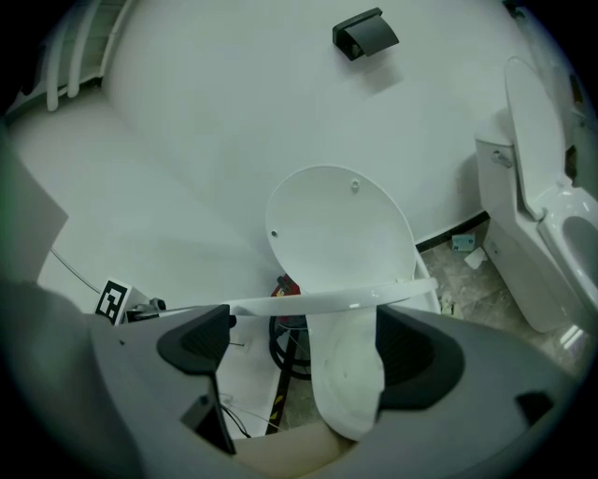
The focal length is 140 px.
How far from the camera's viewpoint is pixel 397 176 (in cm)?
48.3

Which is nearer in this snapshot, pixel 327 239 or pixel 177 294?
pixel 327 239

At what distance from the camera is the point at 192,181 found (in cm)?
68.5

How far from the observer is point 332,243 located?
0.361 meters

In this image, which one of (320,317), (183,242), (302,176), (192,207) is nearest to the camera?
(302,176)

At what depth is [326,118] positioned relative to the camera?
1.338 feet

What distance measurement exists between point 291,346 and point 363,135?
1.166 metres

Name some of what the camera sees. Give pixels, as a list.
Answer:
- small black box (364, 36)

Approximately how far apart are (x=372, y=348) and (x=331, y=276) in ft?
1.071

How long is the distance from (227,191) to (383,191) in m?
0.733

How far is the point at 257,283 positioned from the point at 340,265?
0.683 m

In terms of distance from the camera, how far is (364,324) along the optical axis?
16.76 inches

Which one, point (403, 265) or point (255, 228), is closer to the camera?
point (403, 265)

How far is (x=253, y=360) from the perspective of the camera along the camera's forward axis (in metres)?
0.633

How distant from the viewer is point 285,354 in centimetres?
73.0

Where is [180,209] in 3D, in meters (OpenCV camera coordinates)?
(-0.691, -0.171, 0.677)

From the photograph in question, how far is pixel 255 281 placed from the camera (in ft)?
2.933

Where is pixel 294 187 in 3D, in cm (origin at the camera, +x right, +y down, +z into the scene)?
(-0.8, -11.5, 30.9)
